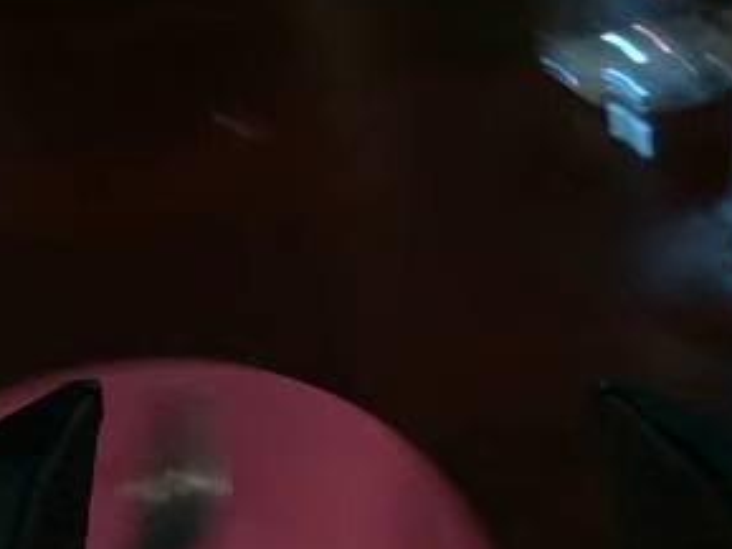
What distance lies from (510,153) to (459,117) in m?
0.036

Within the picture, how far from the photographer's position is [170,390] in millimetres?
288

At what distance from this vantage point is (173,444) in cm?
27.4

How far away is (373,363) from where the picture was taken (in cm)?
30.6

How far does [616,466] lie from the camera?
0.105 m

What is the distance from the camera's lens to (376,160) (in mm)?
401

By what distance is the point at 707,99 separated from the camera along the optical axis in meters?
0.375

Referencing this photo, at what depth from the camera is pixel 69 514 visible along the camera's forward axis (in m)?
0.092

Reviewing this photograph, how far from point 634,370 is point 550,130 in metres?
0.131

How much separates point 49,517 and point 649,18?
336 mm

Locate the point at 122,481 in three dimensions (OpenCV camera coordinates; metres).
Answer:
(-0.065, 0.055, 0.269)

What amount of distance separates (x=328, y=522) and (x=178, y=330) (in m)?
0.115

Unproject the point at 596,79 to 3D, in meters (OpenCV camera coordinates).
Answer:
(0.083, -0.072, 0.391)

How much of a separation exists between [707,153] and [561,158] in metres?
0.048

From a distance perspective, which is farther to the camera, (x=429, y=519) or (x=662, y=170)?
(x=662, y=170)

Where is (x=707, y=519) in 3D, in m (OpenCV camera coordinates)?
(0.027, 0.020, 0.087)

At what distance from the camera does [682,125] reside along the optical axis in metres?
0.367

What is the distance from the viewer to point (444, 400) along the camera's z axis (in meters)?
0.287

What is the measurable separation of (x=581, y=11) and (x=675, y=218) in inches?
3.73
